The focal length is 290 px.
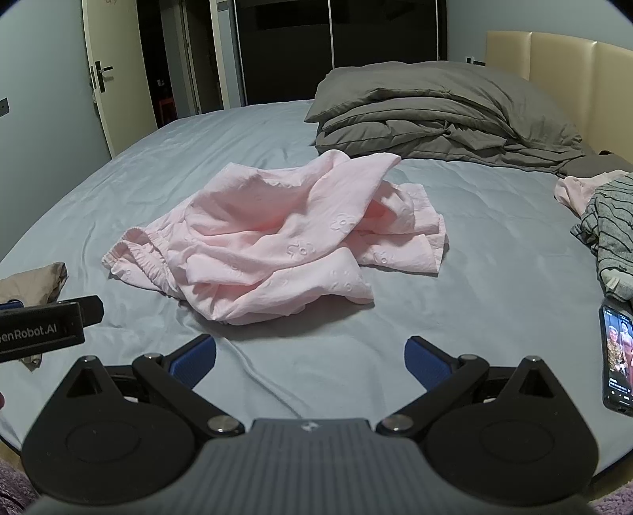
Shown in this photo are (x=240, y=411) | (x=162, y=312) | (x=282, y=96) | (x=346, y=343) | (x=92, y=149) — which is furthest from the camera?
(x=282, y=96)

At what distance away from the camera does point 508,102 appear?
2.137 ft

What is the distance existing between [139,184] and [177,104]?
10.623ft

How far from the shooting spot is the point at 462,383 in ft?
0.230

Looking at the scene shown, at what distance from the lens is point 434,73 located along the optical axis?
0.656m

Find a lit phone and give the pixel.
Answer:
(617, 361)

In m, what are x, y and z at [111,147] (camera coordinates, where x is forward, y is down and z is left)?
(1.665, -0.882, 1.471)

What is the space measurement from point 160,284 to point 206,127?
3.214 ft

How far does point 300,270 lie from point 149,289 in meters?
0.211

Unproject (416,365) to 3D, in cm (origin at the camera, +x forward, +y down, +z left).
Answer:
(11.7, 4.2, -4.4)

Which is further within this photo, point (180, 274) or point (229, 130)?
point (229, 130)

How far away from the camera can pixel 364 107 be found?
2.076ft

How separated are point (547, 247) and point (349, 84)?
617mm

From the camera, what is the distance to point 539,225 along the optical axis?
41.7 centimetres

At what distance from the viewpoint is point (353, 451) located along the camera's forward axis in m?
0.048

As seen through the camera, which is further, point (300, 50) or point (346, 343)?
point (300, 50)

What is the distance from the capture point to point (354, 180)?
13.66 inches

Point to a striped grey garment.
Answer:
(613,234)

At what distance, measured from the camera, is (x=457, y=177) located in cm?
56.5
